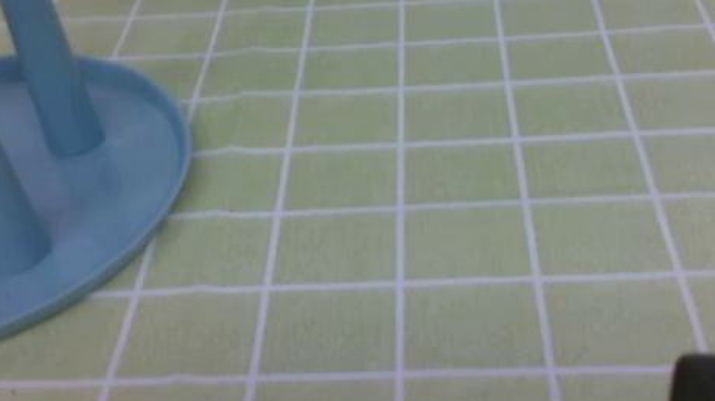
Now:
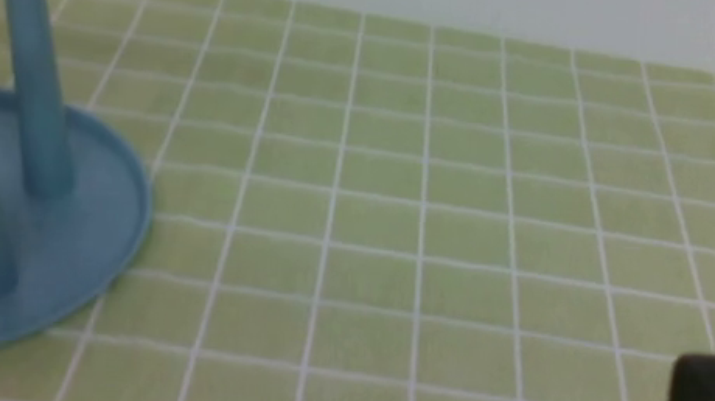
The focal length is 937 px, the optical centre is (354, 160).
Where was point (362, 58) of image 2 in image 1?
out of view
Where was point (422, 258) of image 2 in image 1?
[519, 141]
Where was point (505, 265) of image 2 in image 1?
[624, 129]
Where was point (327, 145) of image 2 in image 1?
[383, 45]
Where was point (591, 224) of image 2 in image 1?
out of view
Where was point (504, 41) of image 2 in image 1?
out of view
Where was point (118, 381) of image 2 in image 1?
[180, 336]
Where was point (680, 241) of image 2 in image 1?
out of view
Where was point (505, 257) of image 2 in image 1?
[622, 121]
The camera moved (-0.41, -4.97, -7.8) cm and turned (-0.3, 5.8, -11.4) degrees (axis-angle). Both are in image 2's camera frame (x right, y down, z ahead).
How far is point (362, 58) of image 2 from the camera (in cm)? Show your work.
Same point in image 1: out of view, so can't triangulate
Depth by eye ≈ 60.5 cm
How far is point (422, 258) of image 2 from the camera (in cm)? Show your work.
Same point in image 1: (519, 141)
Lens distortion: small
Corrected for the turn = (519, 141) rotated by (0.3, -5.8, 11.4) degrees = (424, 160)
Shift in y = 160 - 258 = -98 px
Pixels from centre = 160 - 160 = 0 px
Depth = (focal length × move down - pixels from centre × move ahead) / shift = (937 × (-4.97) - 0 × (-7.8)) / (-98) = (-4656.89 - 0) / (-98) = -4656.89 / (-98) = 47.5 cm
